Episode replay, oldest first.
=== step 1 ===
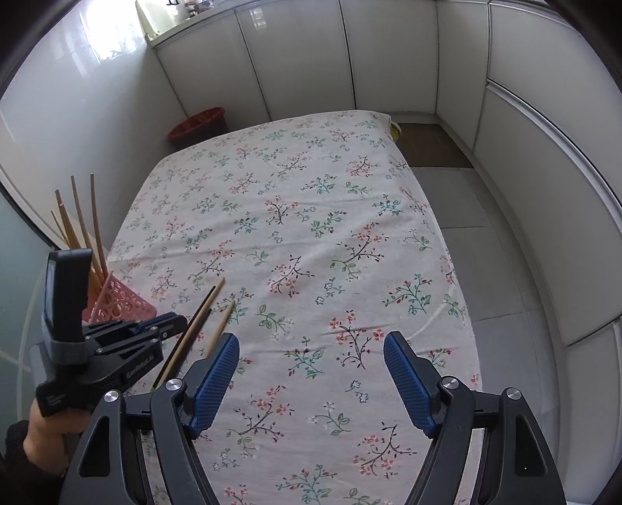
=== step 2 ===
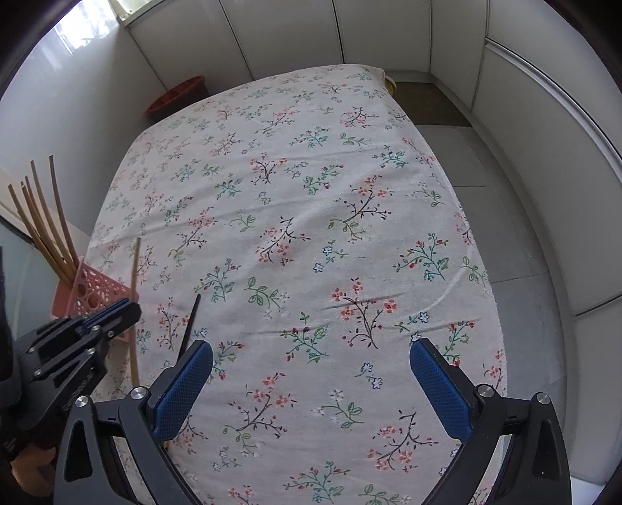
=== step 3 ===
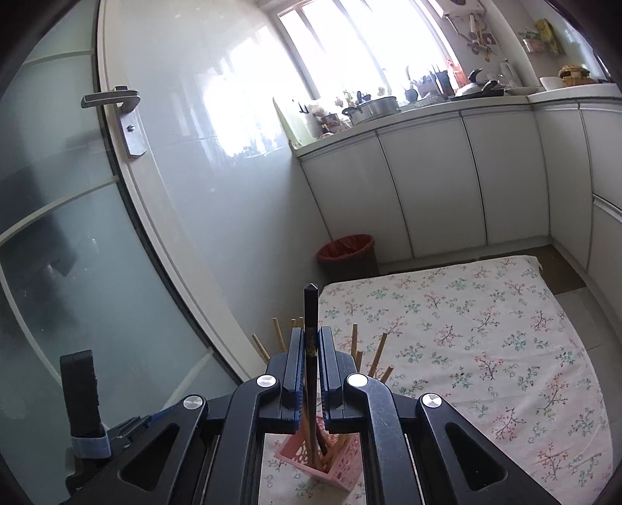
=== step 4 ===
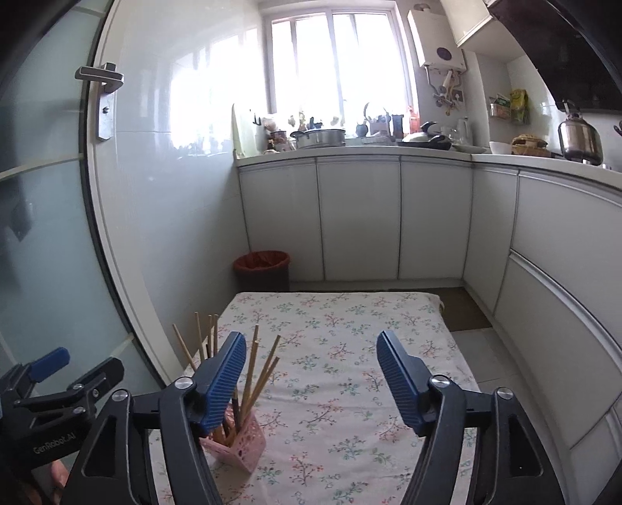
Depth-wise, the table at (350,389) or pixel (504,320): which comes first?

The table at (350,389)

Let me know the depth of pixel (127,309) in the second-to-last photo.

11.4 inches

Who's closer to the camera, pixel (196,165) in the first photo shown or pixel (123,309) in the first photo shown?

Pixel (123,309) in the first photo shown

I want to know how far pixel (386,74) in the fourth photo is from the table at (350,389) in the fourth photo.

75.1 inches

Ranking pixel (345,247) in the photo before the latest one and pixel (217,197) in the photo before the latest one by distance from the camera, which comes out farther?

Pixel (345,247) in the photo before the latest one

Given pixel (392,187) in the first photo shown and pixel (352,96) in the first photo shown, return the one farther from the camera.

Pixel (352,96) in the first photo shown

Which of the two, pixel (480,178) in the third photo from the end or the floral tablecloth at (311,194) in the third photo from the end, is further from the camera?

Pixel (480,178) in the third photo from the end

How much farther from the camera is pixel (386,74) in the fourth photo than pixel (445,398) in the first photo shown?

45.8 inches

